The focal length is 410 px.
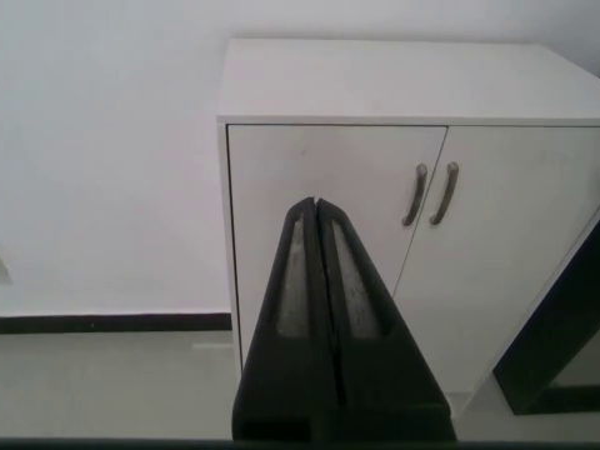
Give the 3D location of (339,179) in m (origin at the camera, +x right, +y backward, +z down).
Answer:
(0.049, -0.529, -0.058)

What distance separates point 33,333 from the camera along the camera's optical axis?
44.36 inches

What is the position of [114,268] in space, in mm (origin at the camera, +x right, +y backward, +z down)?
(-464, -1007, 108)

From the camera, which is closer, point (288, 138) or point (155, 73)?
point (288, 138)

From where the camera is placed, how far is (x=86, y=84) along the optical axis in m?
0.718

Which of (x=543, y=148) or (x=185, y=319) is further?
(x=185, y=319)

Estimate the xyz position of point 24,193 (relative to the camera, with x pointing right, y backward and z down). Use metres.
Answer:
(-0.584, -0.847, -0.068)

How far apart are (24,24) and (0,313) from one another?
799 millimetres

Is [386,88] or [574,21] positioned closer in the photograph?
[386,88]

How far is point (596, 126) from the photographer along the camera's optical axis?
0.524m

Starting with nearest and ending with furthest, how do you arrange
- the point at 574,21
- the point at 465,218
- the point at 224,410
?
the point at 465,218
the point at 574,21
the point at 224,410

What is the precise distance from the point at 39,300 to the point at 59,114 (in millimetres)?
573

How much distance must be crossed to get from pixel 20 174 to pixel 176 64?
0.412 meters

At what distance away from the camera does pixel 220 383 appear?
1.087 meters

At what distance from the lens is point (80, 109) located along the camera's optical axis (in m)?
0.745

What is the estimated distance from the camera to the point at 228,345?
1162 millimetres

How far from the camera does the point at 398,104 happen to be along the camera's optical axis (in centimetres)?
50.4

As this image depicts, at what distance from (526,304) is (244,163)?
57.4 centimetres

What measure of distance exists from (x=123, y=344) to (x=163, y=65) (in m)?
0.790

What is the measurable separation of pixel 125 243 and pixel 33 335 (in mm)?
473

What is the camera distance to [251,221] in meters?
0.553

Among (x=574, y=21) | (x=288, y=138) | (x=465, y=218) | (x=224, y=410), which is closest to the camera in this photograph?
(x=288, y=138)

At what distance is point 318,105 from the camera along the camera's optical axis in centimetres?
48.6
